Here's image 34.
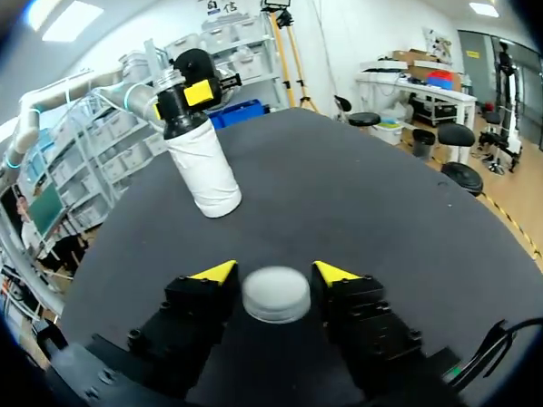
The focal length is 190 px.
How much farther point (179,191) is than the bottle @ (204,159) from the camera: 15.7cm.
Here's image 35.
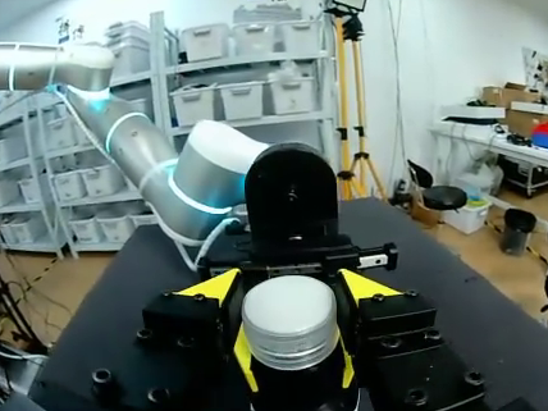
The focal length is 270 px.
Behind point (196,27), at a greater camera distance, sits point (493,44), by 57.3cm.
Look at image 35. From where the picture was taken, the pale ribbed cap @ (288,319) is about 8.8cm away.
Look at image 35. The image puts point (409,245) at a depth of 47.5cm.
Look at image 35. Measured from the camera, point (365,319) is 7.4cm away.
